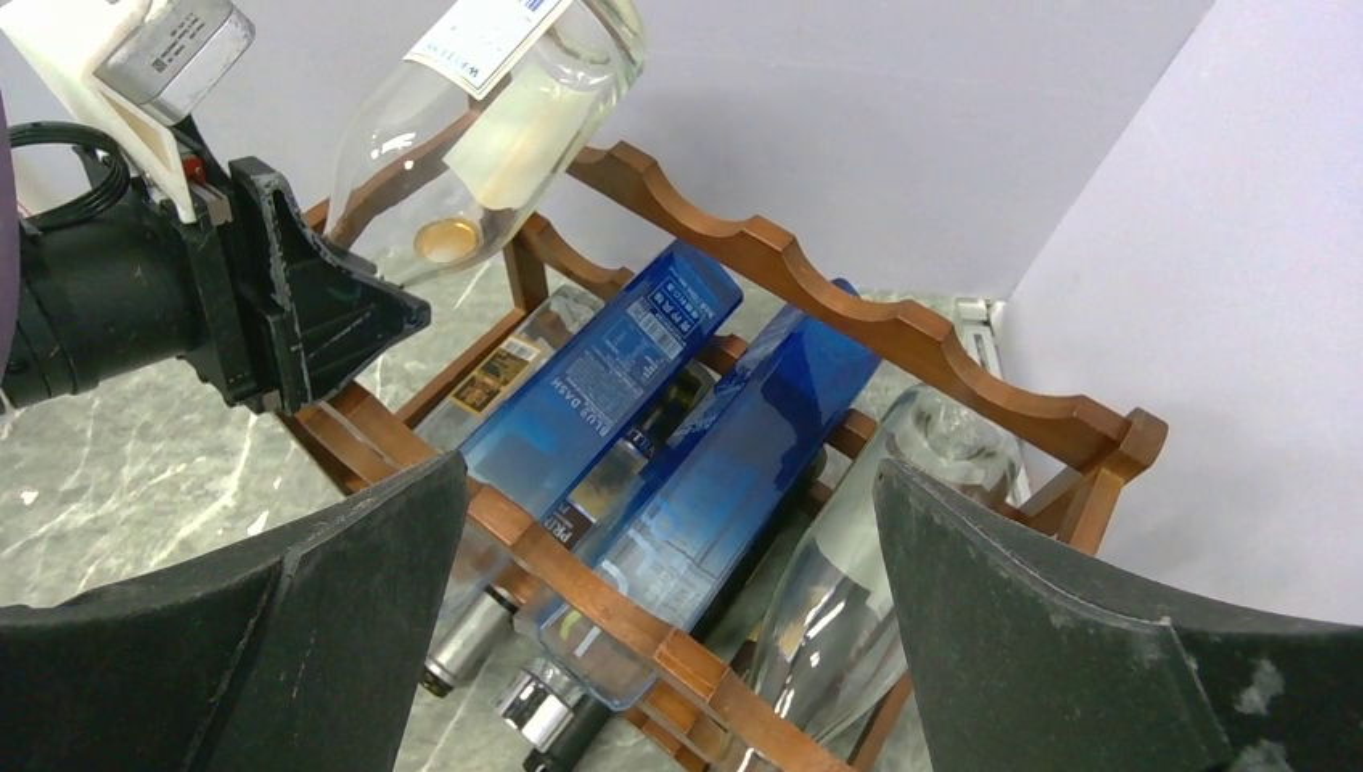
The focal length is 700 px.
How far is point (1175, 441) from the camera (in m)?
0.474
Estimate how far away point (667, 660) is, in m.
0.258
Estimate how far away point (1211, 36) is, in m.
0.463
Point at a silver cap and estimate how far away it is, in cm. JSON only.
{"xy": [532, 708], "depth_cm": 31.6}
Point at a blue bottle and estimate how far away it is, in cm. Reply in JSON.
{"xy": [532, 451], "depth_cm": 37.3}
